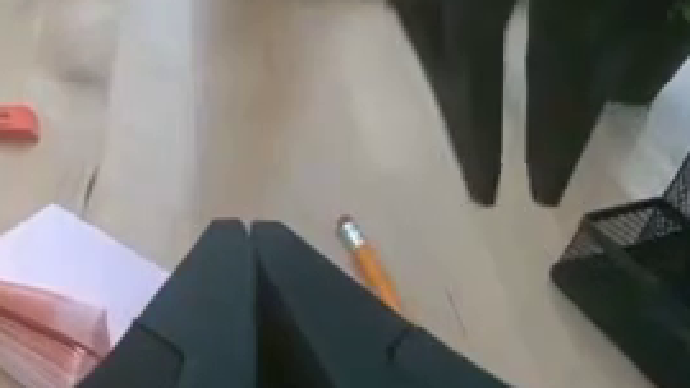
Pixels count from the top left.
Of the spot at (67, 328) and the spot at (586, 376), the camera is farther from the spot at (586, 376).
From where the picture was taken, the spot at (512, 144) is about 19.9 in away.
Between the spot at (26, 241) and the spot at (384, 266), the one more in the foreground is the spot at (26, 241).
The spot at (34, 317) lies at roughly 11.3 in from the camera.
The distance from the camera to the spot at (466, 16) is 10.0 in.
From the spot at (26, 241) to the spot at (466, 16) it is 7.7 in.
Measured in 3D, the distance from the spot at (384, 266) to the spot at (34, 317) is 6.5 in.
